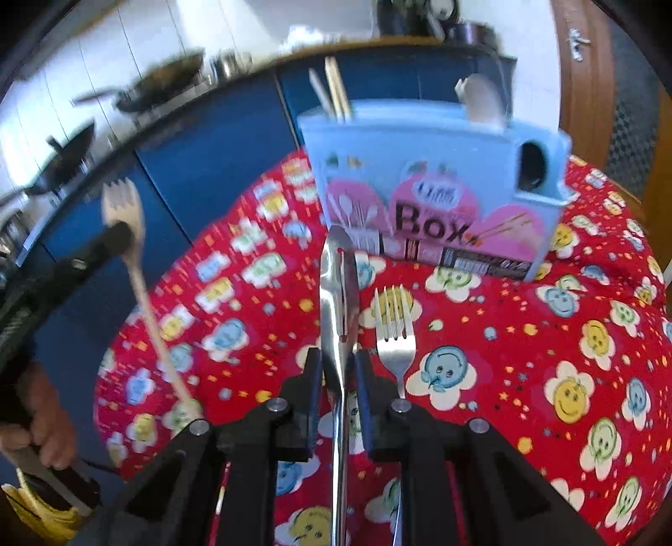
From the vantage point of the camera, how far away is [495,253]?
0.524ft

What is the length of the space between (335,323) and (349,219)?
0.344ft

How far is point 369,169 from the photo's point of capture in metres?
0.16

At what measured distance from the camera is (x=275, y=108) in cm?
51.4

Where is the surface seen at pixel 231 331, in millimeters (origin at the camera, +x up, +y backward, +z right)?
(-32, -194, -85)

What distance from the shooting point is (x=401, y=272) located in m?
0.19

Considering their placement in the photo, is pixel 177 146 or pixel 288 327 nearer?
pixel 288 327

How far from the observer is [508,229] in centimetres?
14.2

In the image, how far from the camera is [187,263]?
0.27 meters

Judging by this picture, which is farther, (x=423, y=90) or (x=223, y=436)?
(x=423, y=90)

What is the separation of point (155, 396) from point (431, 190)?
26.4 cm

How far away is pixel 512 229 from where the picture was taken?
5.51 inches

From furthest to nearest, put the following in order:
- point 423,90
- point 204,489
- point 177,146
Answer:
point 423,90, point 177,146, point 204,489

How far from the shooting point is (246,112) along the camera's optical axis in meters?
0.48

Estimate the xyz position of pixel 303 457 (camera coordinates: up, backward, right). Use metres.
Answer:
(-0.051, -0.066, -0.010)

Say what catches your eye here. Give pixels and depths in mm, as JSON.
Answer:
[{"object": "long silver spoon", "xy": [338, 286], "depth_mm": 131}, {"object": "pale wooden fork", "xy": [126, 219], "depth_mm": 118}, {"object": "blue box", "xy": [433, 168], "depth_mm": 135}]

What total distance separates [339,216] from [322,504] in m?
0.20

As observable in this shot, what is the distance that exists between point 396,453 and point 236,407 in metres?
0.12
